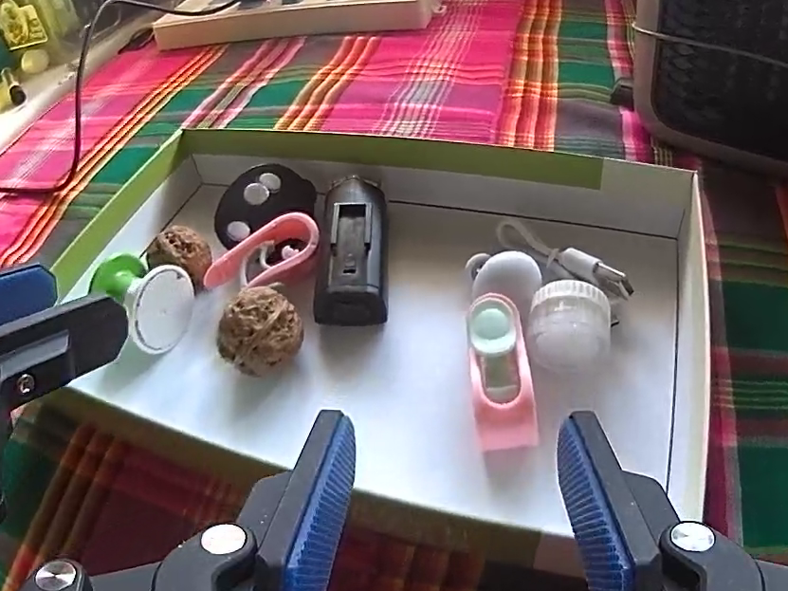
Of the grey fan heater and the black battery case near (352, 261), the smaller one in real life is the black battery case.
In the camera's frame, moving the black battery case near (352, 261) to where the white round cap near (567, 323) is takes 71 millimeters to the right, 20 millimeters down and 31 millimeters back.
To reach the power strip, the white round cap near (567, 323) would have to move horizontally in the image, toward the left.
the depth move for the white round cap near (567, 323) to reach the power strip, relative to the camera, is farther
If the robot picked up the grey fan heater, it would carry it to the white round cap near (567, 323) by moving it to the left in the frame.
